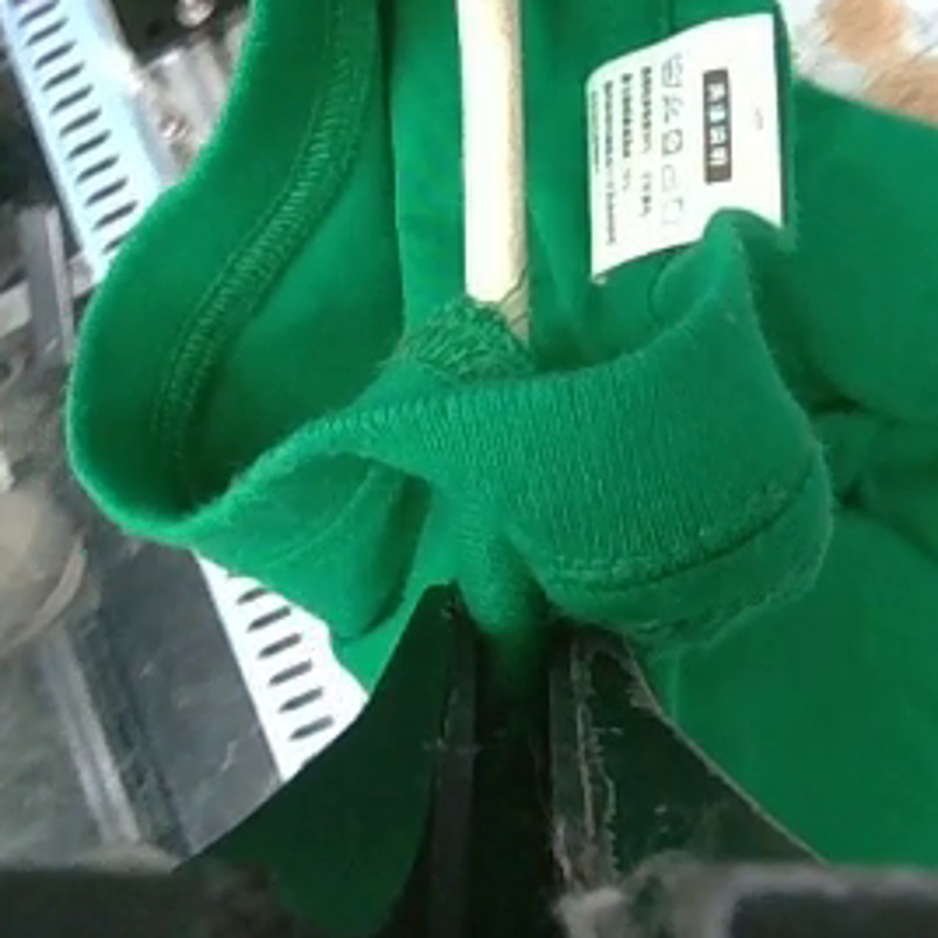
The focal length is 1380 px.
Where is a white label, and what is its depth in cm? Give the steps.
Pixel: (684, 117)
Opposite edges: (590, 149), (779, 139)
Apparent span = √((779 - 590)² + (149 - 139)²) = 189 px
Real span ≈ 2.6 cm
Distance from the camera = focal length × real span / apparent span = 1380 × 2.6 / 189 = 19.0 cm
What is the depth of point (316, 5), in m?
0.187
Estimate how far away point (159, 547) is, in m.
0.534
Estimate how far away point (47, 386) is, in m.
0.552
